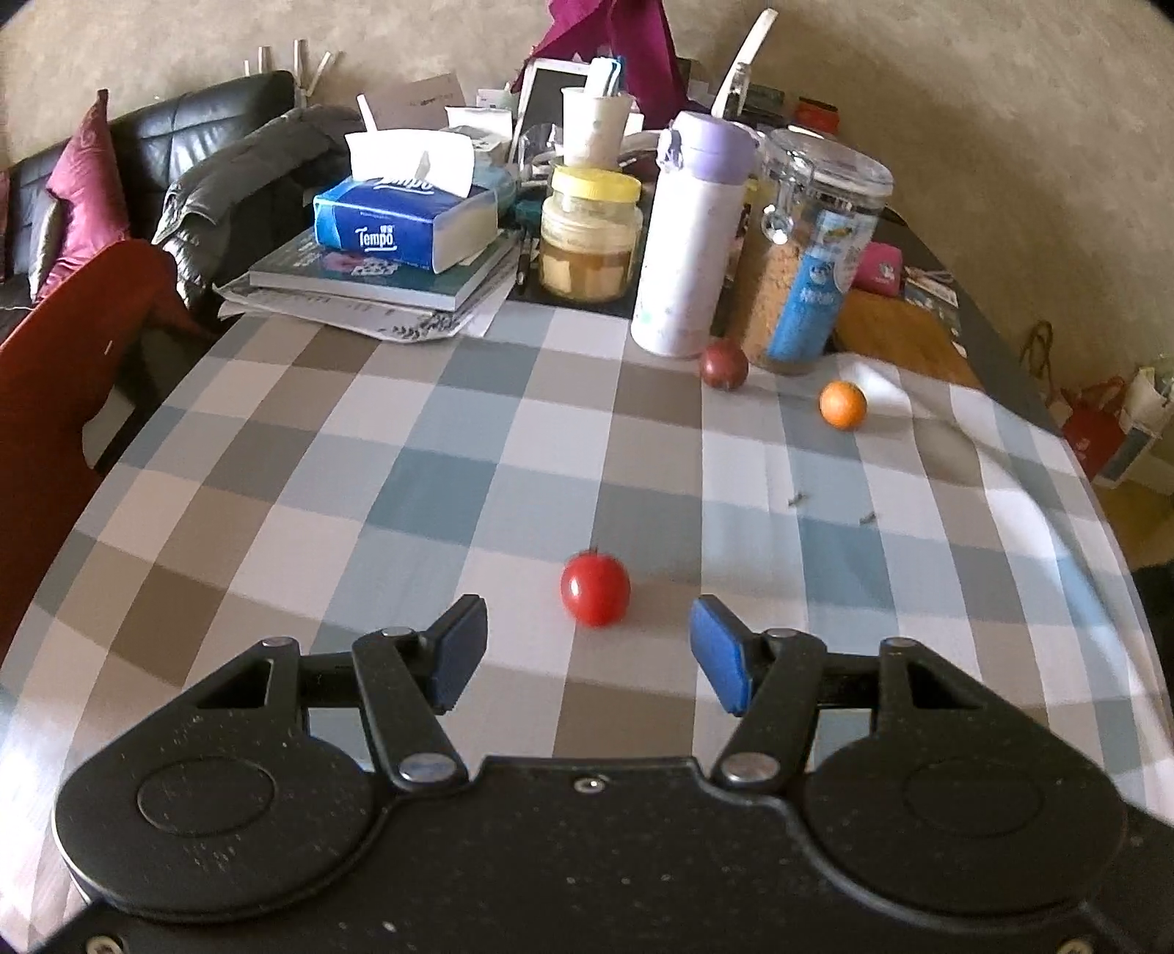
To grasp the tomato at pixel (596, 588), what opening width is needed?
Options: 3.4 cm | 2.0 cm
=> 3.4 cm
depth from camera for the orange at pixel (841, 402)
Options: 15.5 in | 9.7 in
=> 15.5 in
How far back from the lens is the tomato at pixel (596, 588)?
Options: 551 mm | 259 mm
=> 259 mm
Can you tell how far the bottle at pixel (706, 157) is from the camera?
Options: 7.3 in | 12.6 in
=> 12.6 in
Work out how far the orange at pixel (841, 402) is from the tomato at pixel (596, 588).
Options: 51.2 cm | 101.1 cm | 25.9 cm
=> 25.9 cm
